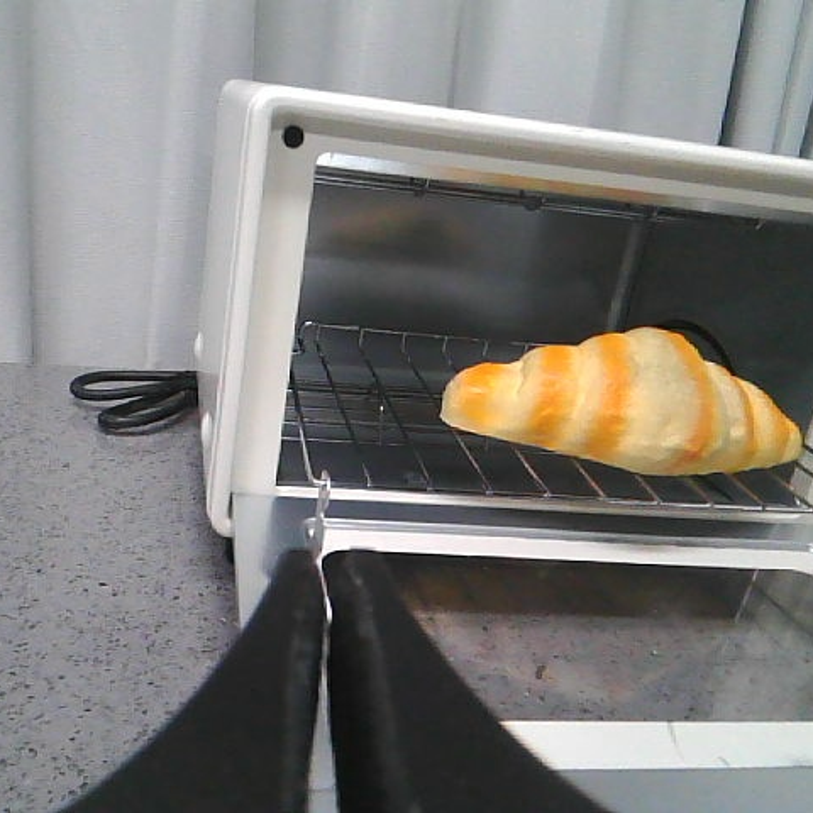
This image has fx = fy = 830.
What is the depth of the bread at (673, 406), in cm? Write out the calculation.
Actual span ≈ 13.4 cm
Edge pixels: (500, 364), (799, 438)
Apparent span = √((799 − 500)² + (438 − 364)²) = 308 px
Depth = focal length × actual span / apparent span = 830 × 13.4 / 308 = 36.1 cm
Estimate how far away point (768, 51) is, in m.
0.65
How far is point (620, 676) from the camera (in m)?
0.33
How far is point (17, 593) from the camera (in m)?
0.34
